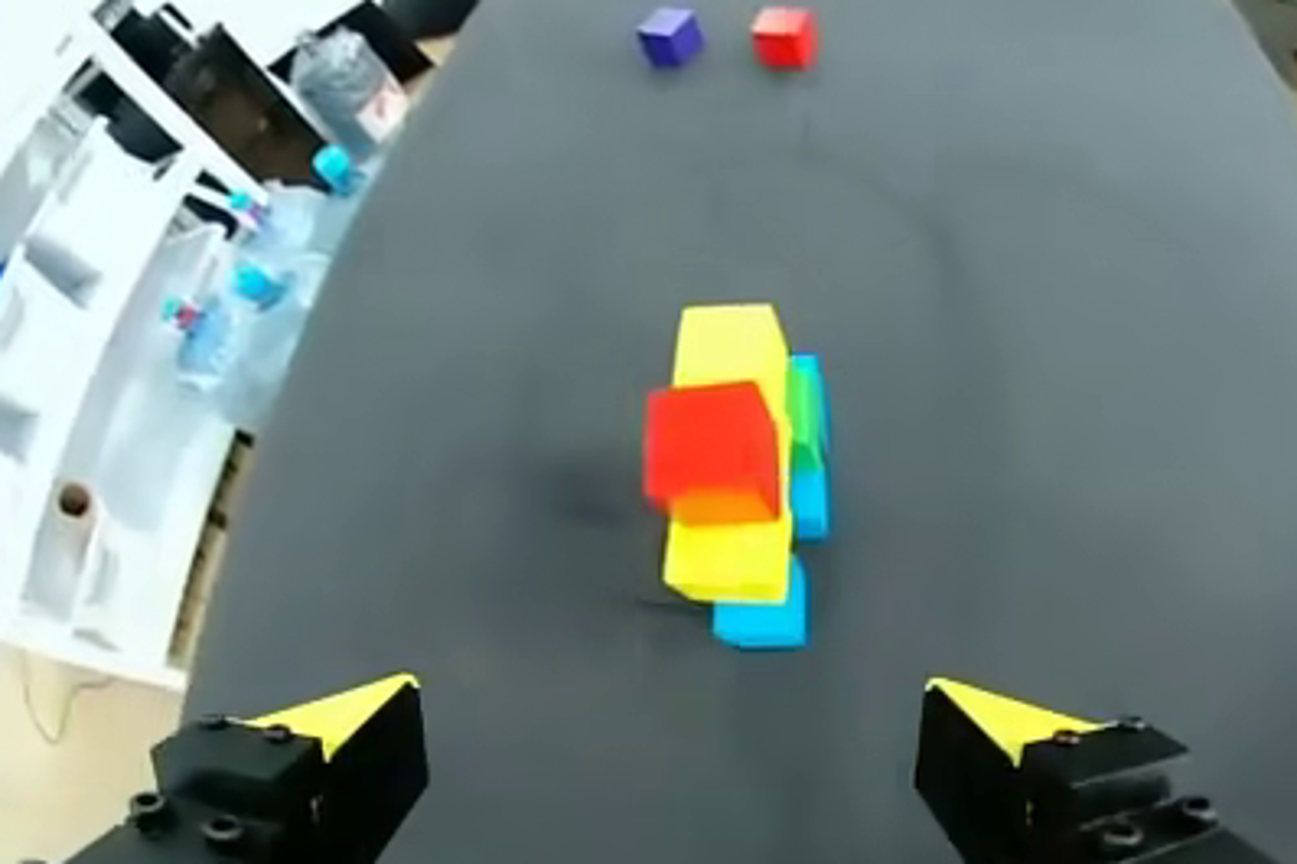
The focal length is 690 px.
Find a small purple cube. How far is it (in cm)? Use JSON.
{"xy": [669, 34], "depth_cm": 40.2}
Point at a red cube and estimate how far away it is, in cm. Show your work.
Location: (712, 438)
Endpoints: (713, 386), (713, 523)
Size in the image = 523 − 386 = 137 px
Real size ≈ 3.6 cm
Distance from the camera = focal length × real size / size in the image = 690 × 3.6 / 137 = 18.1 cm
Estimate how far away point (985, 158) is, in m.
0.32
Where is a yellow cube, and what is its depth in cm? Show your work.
Location: (712, 562)
Endpoints: (666, 555), (786, 555)
Size in the image = 786 − 666 = 120 px
Real size ≈ 3.4 cm
Distance from the camera = focal length × real size / size in the image = 690 × 3.4 / 120 = 19.6 cm
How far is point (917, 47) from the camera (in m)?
0.38
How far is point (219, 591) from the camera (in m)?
0.36
